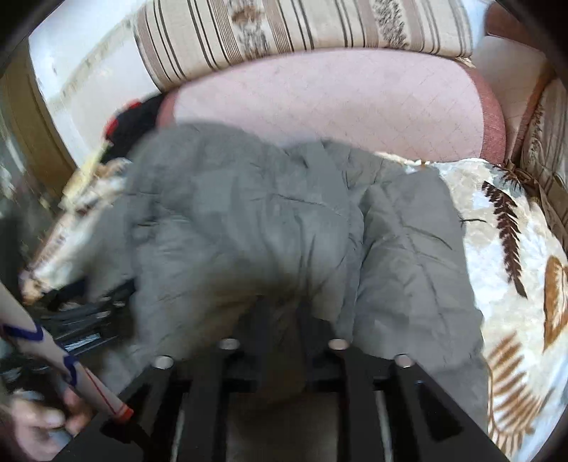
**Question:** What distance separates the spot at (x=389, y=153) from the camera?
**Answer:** Around 33.8 cm.

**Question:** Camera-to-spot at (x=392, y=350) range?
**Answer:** Around 11.5 cm.

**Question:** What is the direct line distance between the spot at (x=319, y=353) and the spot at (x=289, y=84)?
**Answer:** Around 40.5 cm.

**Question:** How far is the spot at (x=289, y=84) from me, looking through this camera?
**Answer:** Around 31.3 cm.

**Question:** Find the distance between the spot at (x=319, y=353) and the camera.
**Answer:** Around 7.4 cm.

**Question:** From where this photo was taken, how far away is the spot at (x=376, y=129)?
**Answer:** Around 31.5 cm.

